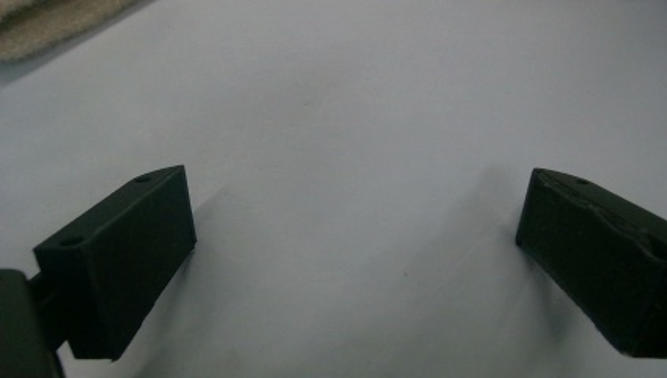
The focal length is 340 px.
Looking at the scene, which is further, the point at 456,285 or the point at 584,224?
the point at 456,285

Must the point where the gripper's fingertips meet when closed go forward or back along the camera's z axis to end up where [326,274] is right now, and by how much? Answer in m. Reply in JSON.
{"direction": "back", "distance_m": 0.018}

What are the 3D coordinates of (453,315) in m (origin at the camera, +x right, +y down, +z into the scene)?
(0.032, 0.033, 0.090)

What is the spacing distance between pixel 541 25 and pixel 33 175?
0.19 meters

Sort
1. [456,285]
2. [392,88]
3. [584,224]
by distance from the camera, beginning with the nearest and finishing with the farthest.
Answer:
[584,224] → [456,285] → [392,88]

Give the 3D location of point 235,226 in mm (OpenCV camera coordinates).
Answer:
(-29, 11, 99)

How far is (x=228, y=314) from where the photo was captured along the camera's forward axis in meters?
0.09

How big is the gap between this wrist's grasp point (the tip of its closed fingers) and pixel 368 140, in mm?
18

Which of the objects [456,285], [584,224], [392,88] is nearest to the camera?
[584,224]

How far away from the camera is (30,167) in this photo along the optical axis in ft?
0.35

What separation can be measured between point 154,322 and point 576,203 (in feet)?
0.34

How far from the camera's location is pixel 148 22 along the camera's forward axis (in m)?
0.13

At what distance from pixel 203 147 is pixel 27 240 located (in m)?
0.06

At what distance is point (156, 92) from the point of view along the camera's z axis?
11.8 cm

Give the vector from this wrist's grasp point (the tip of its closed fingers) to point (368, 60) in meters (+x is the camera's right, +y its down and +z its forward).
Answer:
(0.003, -0.049, 0.014)

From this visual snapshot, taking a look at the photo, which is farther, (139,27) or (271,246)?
(139,27)

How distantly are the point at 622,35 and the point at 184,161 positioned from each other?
6.71 inches

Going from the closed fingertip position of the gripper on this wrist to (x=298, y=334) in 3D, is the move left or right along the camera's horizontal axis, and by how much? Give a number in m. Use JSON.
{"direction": "left", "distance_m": 0.019}

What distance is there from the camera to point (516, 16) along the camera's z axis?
137 millimetres

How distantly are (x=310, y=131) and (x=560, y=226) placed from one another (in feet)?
0.24

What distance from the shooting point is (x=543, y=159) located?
0.11 metres

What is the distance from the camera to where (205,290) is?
9.1cm

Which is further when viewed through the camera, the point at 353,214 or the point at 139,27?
the point at 139,27

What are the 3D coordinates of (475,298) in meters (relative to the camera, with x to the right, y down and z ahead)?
(0.038, 0.029, 0.091)

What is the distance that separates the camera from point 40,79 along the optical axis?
120mm

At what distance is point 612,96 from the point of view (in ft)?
0.40
